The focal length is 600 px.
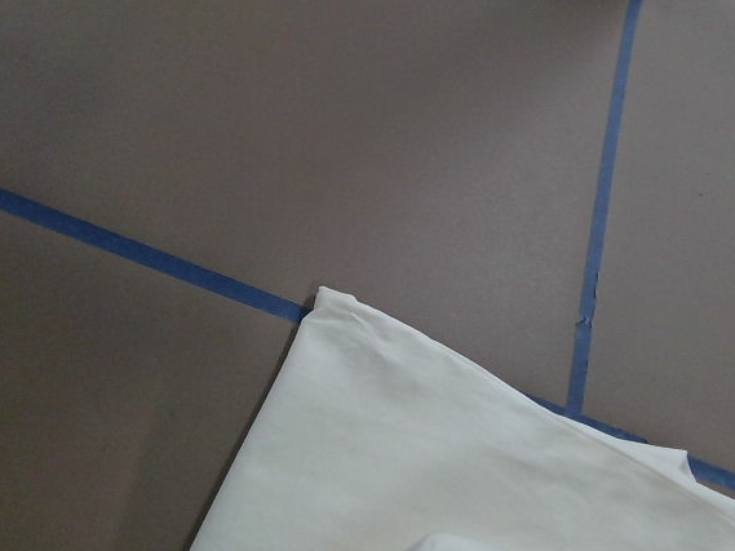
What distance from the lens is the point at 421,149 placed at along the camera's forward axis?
0.364m

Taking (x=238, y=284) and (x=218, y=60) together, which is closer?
(x=238, y=284)

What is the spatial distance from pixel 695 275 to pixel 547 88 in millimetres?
158

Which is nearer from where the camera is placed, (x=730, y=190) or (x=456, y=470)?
(x=456, y=470)

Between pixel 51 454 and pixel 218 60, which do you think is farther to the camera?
pixel 218 60

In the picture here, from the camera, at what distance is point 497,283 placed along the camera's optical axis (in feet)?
1.130

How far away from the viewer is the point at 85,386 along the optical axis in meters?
0.270

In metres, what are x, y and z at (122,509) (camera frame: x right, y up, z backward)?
(-0.106, -0.101, -0.257)

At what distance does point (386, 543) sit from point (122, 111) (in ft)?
0.848

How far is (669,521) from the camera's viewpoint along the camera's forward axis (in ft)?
1.047

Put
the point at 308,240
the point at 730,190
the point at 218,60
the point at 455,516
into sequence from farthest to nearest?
the point at 730,190
the point at 218,60
the point at 308,240
the point at 455,516

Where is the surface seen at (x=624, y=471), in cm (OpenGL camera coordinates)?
(13.9, -10.6, -32.2)

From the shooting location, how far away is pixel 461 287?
0.337m

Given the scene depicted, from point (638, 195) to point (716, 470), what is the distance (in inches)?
6.99

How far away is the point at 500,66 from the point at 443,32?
44 millimetres

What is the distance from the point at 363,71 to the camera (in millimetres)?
373

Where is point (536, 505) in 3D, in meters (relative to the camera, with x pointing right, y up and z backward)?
(0.086, -0.117, -0.303)

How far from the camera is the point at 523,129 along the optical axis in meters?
0.391

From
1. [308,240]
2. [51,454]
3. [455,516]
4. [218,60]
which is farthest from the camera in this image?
[218,60]

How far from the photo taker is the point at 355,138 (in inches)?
13.96

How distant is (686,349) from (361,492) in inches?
8.90

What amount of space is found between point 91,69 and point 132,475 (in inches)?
8.45

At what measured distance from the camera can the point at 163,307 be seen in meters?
0.291
